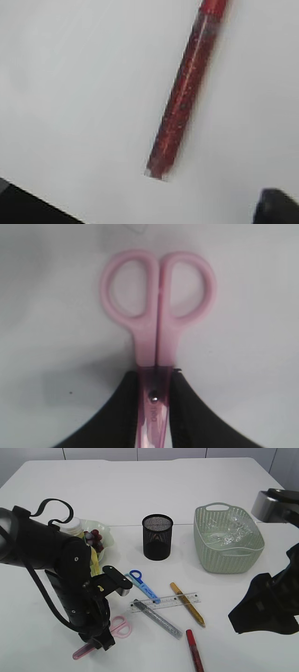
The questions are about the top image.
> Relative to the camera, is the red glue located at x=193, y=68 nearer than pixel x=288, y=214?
no
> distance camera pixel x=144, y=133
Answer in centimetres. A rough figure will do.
33 cm
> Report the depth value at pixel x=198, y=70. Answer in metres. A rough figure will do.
0.31 m
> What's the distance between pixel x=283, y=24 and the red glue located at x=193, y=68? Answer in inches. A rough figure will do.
2 in
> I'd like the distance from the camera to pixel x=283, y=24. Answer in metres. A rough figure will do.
0.31 m
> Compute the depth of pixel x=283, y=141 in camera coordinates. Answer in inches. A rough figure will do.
12 in
